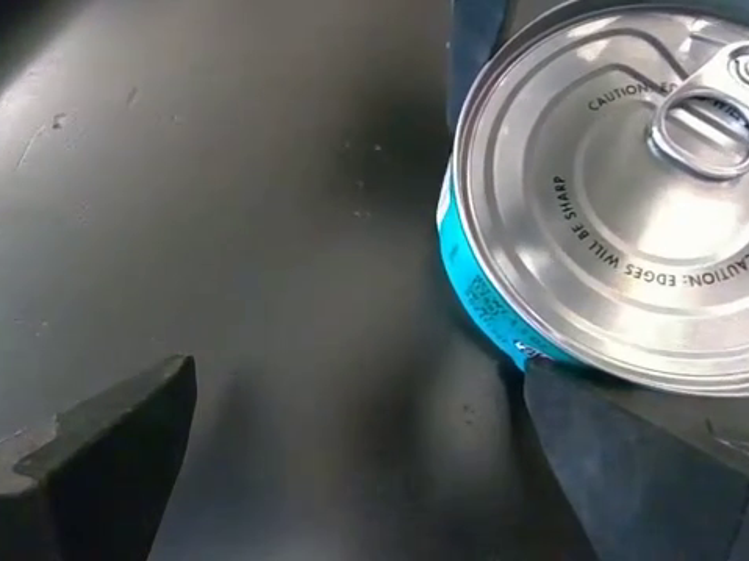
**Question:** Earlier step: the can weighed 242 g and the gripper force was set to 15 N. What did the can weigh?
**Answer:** 242 g

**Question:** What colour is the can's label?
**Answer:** The can's label is bright blue.

**Question:** What move in the plane normal to the approach direction makes the tool tip face the can @ (627, 172) head-on? Roughly is fine. Tell me briefly.
**Answer:** Just 5 cm right and 4 cm up.

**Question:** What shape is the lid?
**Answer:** The lid is round.

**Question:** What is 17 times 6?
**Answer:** 17 times 6 is 102.

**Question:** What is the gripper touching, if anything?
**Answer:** It seems to be touching a can.

